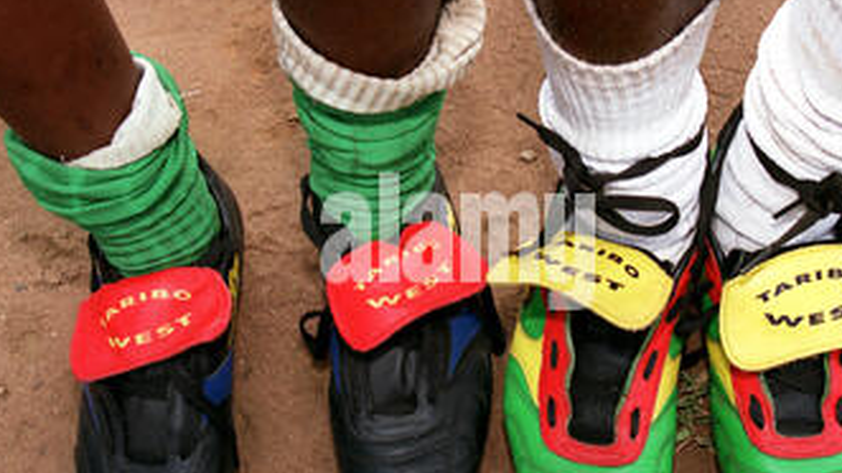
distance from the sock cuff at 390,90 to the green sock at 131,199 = 15.4 centimeters.
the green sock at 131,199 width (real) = 11.0 centimeters.
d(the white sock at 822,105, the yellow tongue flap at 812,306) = 11.8 centimeters.
